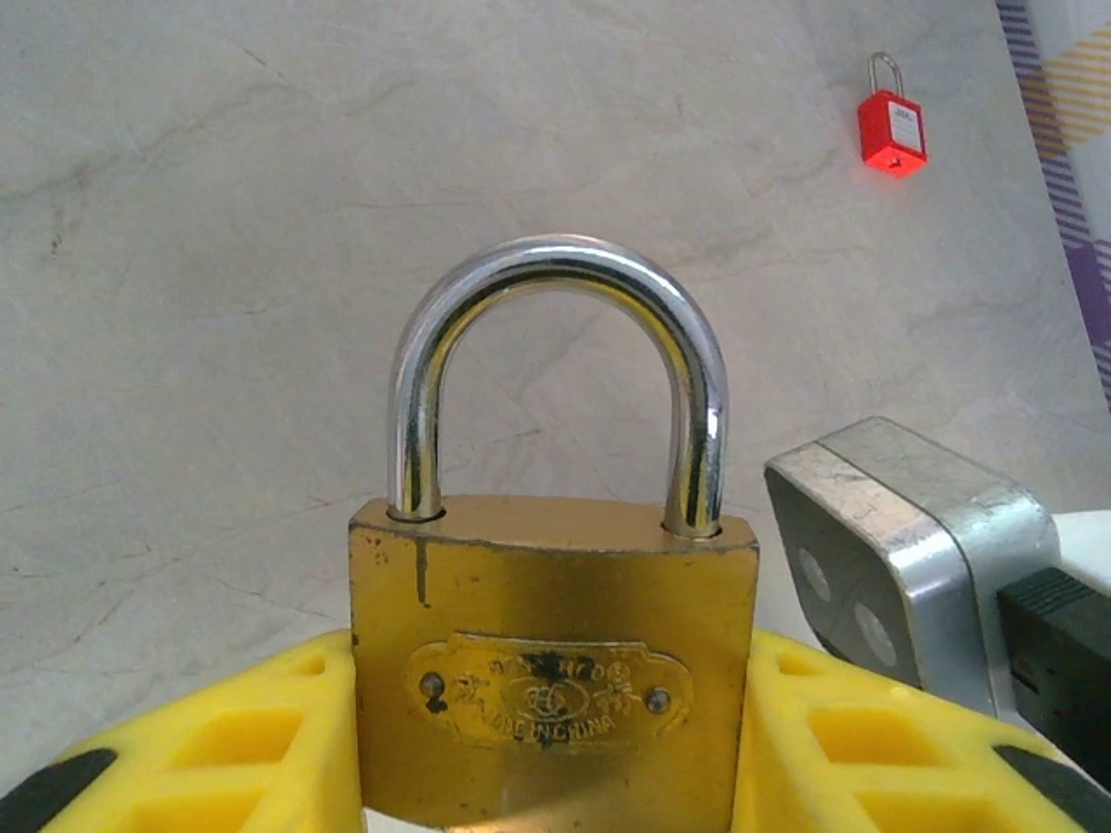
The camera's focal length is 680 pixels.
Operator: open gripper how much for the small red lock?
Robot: 0.042 m.
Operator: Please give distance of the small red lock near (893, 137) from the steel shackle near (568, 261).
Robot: 0.455 m.
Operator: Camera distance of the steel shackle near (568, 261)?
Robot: 0.076 m.
